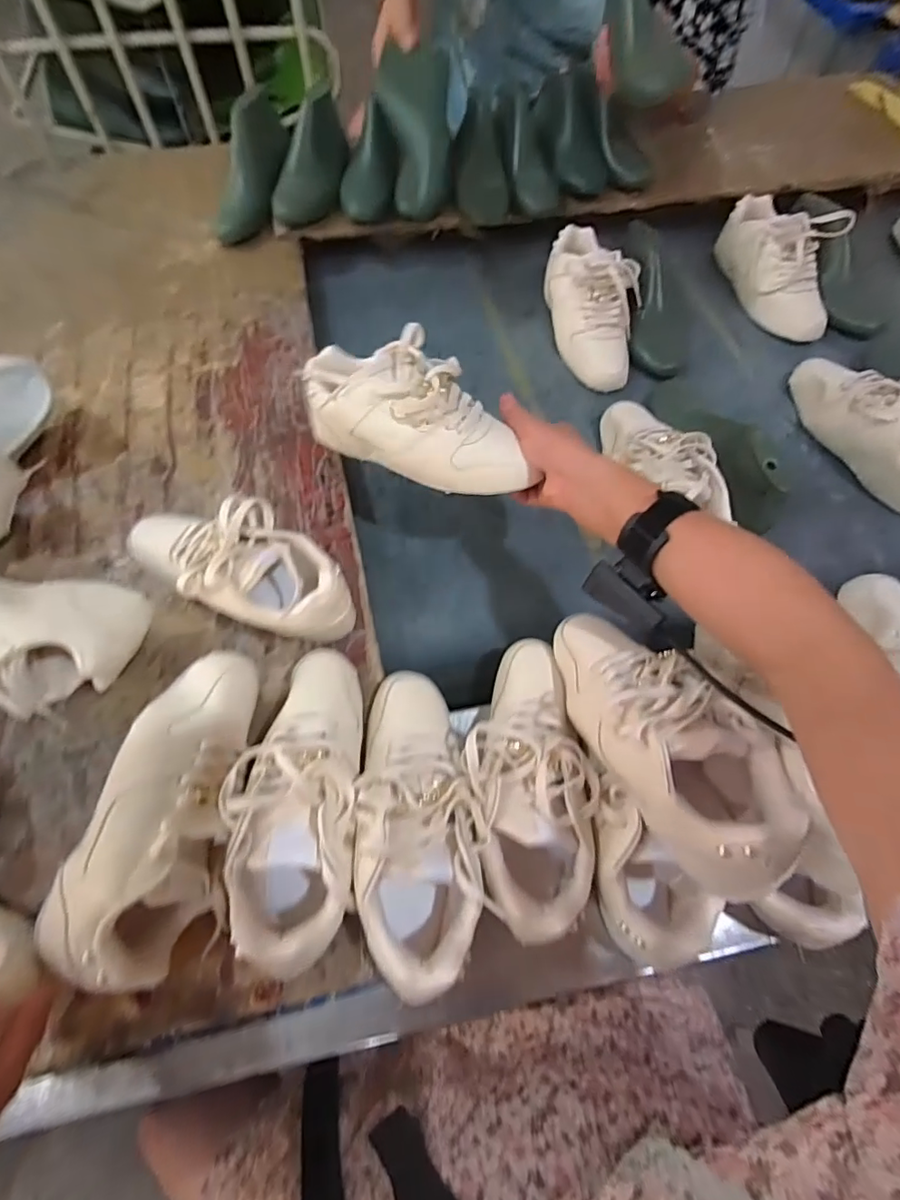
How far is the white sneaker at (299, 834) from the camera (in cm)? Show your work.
Opposite edges: (304, 655), (284, 981)
Real span across the view ≈ 26.1 cm
Span in pixels = √((304 - 284)² + (981 - 655)²) = 327 px
Focal length ≈ 530 px
Depth = focal length × real span / span in pixels = 530 × 26.1 / 327 = 42.3 cm
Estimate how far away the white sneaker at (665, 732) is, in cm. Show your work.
Opposite edges: (569, 617), (785, 881)
Real span across the view ≈ 26.4 cm
Span in pixels = √((785 - 569)² + (881 - 617)²) = 341 px
Depth = focal length × real span / span in pixels = 530 × 26.4 / 341 = 41.0 cm
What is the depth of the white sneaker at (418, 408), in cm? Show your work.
Opposite edges: (303, 369), (536, 479)
Real span across the view ≈ 24.6 cm
Span in pixels = √((536 - 303)² + (479 - 369)²) = 258 px
Depth = focal length × real span / span in pixels = 530 × 24.6 / 258 = 50.5 cm
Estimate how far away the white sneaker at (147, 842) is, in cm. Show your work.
Opposite edges: (250, 659), (84, 991)
Real span across the view ≈ 28.8 cm
Span in pixels = √((250 - 84)² + (991 - 659)²) = 371 px
Depth = focal length × real span / span in pixels = 530 × 28.8 / 371 = 41.1 cm
